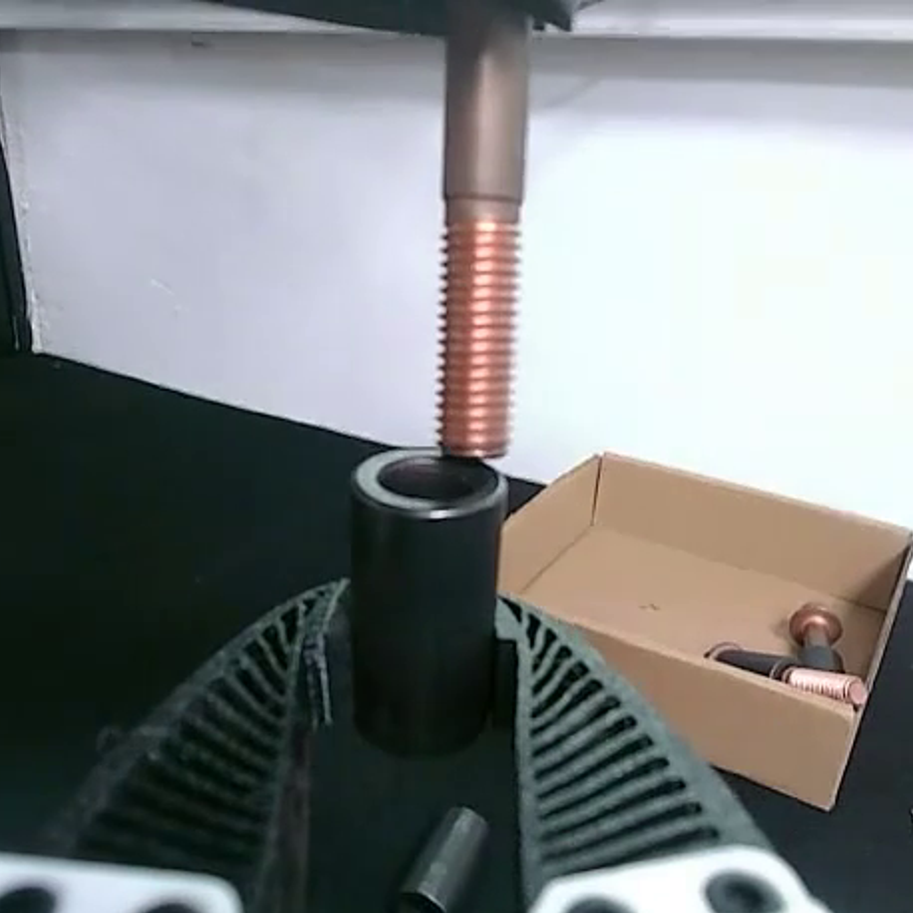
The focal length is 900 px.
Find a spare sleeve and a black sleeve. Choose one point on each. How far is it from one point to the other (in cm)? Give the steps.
Spare sleeve: at (441, 872), depth ≈ 25.7 cm
Black sleeve: at (425, 660), depth ≈ 11.3 cm
Gap in the image plane ≈ 8.9 cm
Depth gap = 25.7 − 11.3 = 14.4 cm
Distance = √(gap in the image plane² + depth gap²) = √(8.9² + 14.4²) = 16.9 cm
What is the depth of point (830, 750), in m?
0.288
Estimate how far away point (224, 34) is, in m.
0.530
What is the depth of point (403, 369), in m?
0.545
